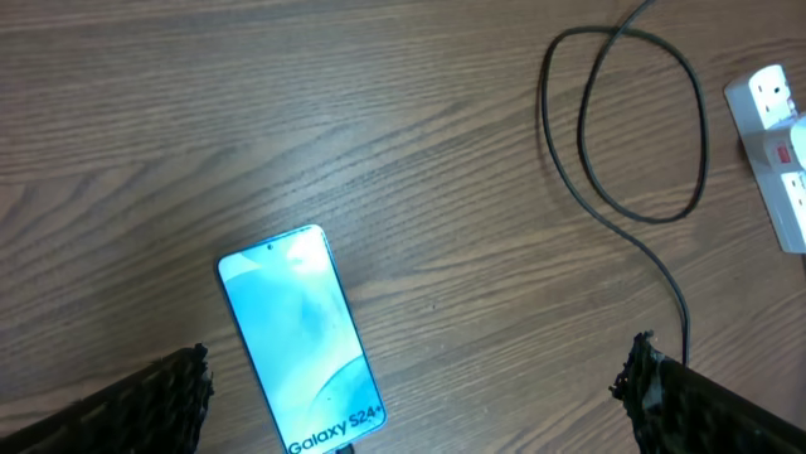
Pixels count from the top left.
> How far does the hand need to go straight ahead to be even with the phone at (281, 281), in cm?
Around 16.5 cm
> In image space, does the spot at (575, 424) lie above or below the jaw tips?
Below
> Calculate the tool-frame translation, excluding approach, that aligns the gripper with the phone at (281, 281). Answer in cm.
8.4 cm left, then 8.5 cm down
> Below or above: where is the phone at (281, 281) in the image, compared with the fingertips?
Above
